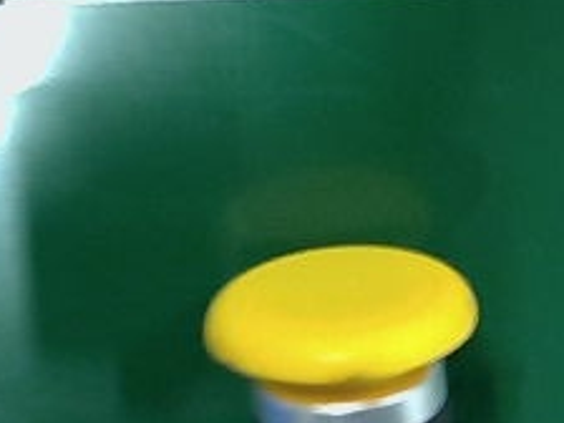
* **depth at the yellow button at (338, 323):** 17 centimeters
* **true length of the yellow button at (338, 323):** 4 centimeters
